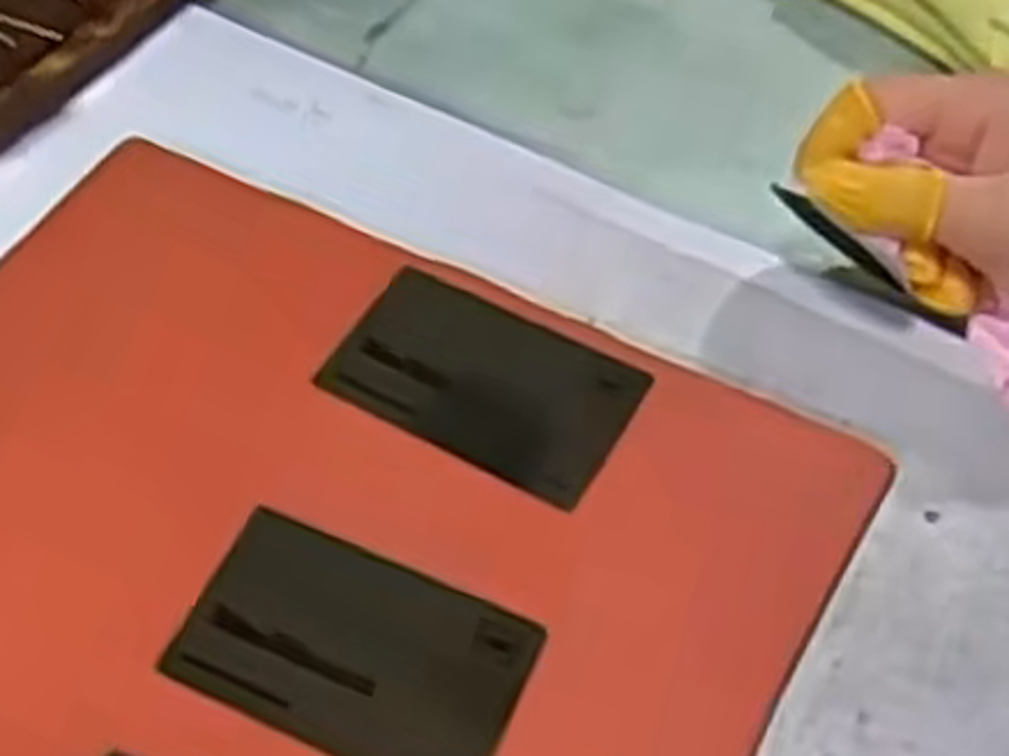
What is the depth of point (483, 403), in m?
0.424
